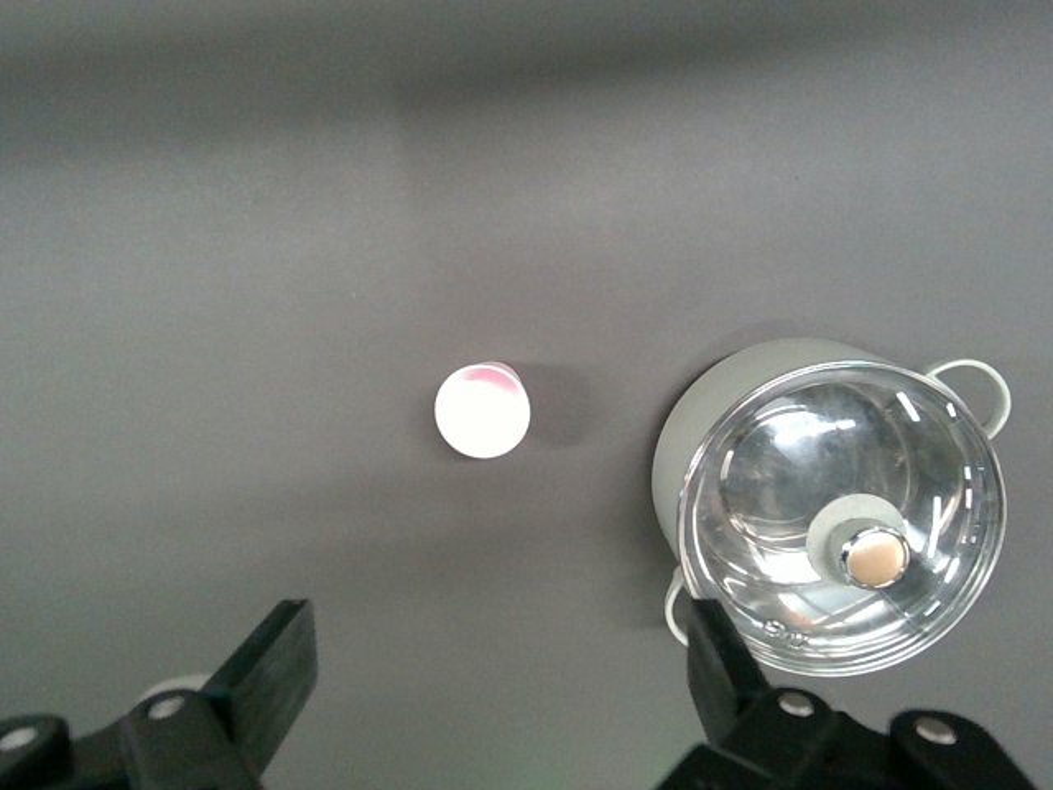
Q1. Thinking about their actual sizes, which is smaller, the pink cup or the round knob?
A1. The round knob.

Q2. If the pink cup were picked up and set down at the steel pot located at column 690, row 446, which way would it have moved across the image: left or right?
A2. Right.

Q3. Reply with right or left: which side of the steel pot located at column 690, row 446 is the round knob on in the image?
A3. Right.

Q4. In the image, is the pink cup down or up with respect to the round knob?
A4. Up.

